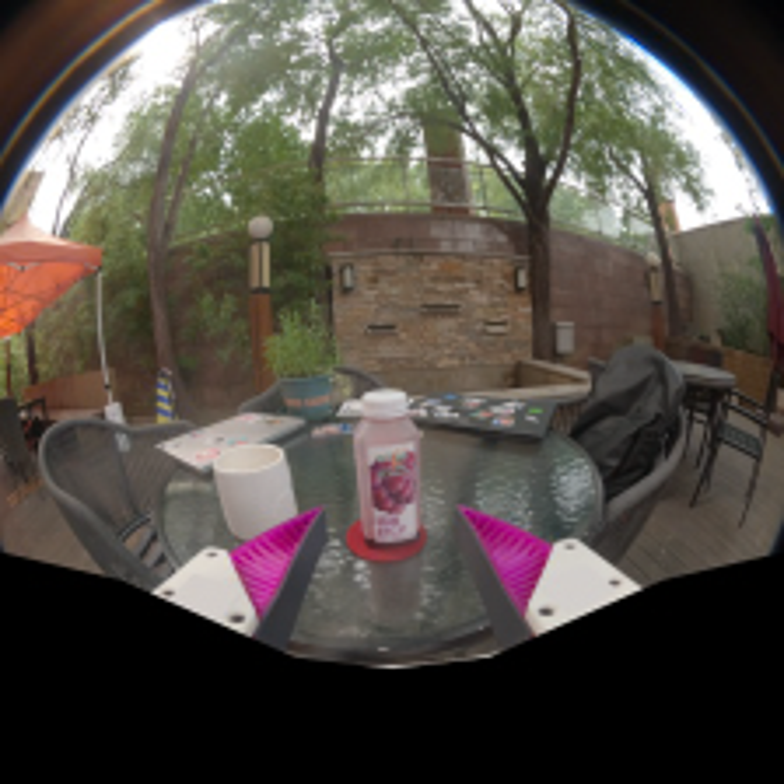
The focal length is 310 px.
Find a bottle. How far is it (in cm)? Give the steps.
Location: (386, 435)
Edges: (358, 467), (418, 467)
Size in the image = 418 − 358 = 60 px
Physical size ≈ 5.6 cm
Distance = focal length × physical size ÷ size in the image = 310 × 5.6 ÷ 60 = 28.9 cm
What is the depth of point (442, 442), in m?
0.579
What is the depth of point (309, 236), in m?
2.628
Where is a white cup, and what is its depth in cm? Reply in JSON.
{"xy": [253, 481], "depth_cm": 27.9}
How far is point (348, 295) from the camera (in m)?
3.109
